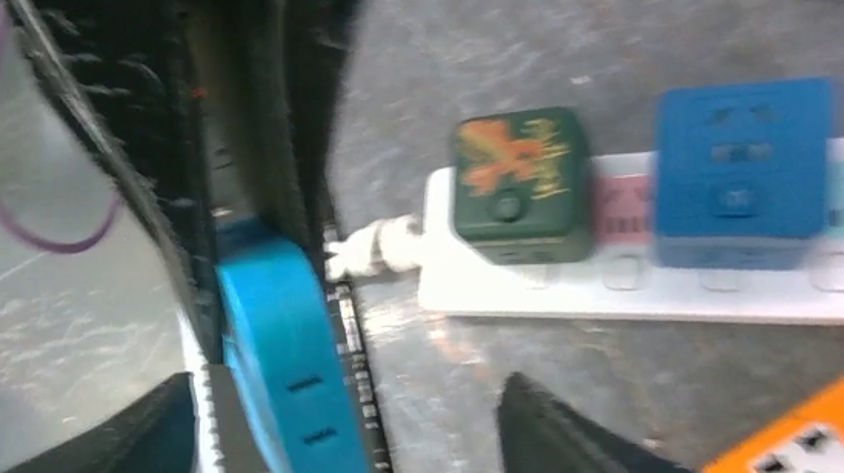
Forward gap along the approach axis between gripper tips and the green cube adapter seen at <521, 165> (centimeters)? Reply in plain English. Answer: Ignoring sideways offset, the green cube adapter seen at <521, 165> is ahead of the fingertips along the gripper's axis by 14.3 centimeters.
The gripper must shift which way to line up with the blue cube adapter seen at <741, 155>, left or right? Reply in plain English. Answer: In the photo, the blue cube adapter seen at <741, 155> is found to the right of the gripper.
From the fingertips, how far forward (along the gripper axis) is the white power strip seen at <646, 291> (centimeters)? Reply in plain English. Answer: The along-axis distance from the fingertips to the white power strip seen at <646, 291> works out to 11.9 centimeters.
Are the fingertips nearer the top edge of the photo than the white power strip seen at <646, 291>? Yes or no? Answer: No.
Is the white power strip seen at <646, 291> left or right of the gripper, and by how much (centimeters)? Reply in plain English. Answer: Measured left/right from the fingertips, the white power strip seen at <646, 291> sits 13.6 centimeters right.
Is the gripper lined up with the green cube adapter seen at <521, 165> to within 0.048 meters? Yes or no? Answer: no
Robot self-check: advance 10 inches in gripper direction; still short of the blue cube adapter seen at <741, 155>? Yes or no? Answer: no
